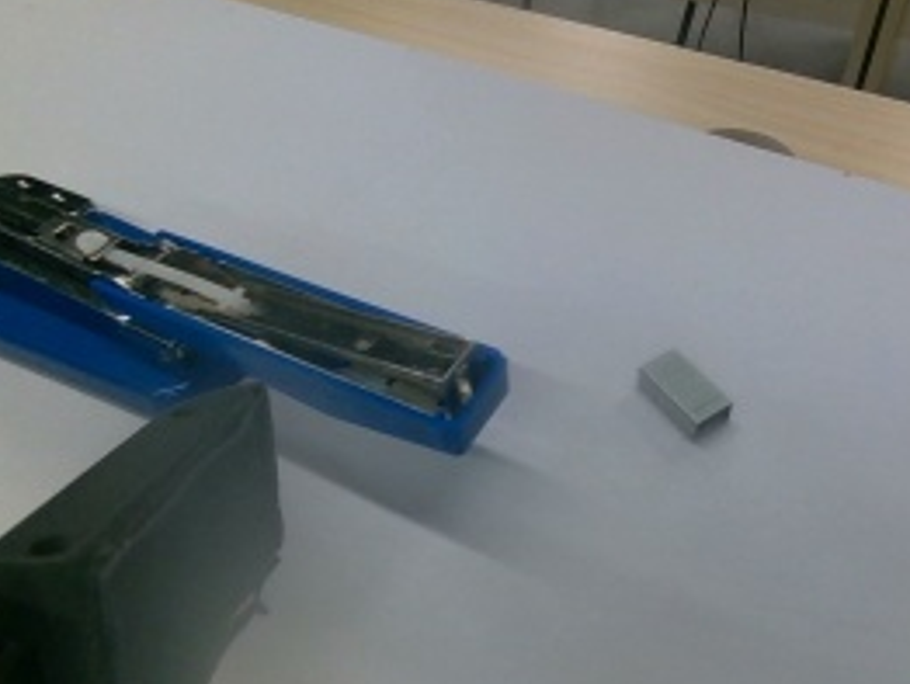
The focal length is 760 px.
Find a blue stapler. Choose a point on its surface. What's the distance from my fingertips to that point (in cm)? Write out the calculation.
Where the fingertips would meet: pixel (603, 407), depth: about 11.2 cm
Blue stapler: pixel (123, 307), depth: about 19.8 cm
Forward = object depth - fingertip depth = 19.8 - 11.2 = 8.6 cm
Right of the fingertips: about -12.0 cm
Down from the fingertips: about -2.1 cm
Straight-line distance = sqrt(forward^2 + right^2 + down^2) = sqrt(8.6^2 + (-12.0)^2 + (-2.1)^2) = 14.9 cm
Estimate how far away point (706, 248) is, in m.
0.248
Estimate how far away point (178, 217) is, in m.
0.267
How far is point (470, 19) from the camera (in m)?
0.414
